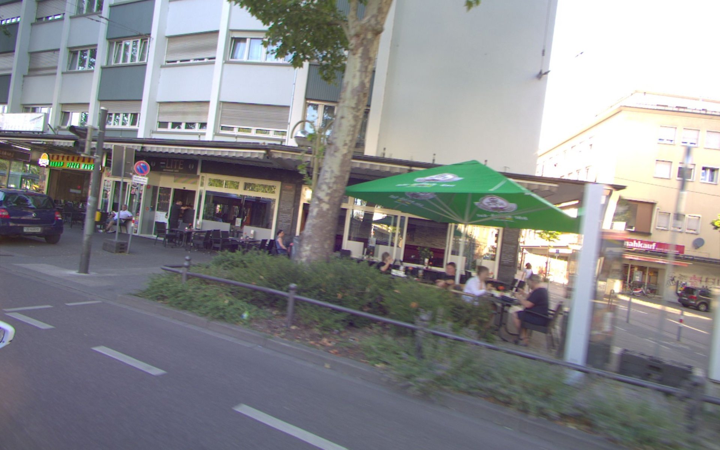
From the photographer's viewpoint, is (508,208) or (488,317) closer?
(488,317)

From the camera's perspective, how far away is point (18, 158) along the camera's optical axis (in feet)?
60.0

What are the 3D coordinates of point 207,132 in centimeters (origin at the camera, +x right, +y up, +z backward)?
(-618, 396, -1482)

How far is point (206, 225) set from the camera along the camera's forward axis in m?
14.7

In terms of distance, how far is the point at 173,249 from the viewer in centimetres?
1368

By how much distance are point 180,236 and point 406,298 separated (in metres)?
12.0

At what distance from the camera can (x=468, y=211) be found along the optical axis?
7.72 meters

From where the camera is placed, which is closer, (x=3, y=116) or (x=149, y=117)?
(x=149, y=117)

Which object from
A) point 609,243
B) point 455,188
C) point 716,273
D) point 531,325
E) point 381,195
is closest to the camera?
point 609,243

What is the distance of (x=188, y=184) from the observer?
16.1m

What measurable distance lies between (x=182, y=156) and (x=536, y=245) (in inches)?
1656

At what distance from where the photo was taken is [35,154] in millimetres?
19453

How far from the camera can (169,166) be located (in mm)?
15562

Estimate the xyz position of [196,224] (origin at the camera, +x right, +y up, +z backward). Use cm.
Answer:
(-665, 42, -1488)

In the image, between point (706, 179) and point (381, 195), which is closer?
point (381, 195)

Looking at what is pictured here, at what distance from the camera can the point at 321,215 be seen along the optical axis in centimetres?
707

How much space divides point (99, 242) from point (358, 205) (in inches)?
364

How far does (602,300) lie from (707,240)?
38.4m

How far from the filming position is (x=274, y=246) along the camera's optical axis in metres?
14.1

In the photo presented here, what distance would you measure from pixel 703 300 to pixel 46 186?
43.6 meters

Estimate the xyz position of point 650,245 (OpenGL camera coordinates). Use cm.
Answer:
(2419, -83, -3098)

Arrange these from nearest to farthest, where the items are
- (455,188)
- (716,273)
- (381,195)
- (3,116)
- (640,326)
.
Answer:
(455,188) < (381,195) < (640,326) < (3,116) < (716,273)

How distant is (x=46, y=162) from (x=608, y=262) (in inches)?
953
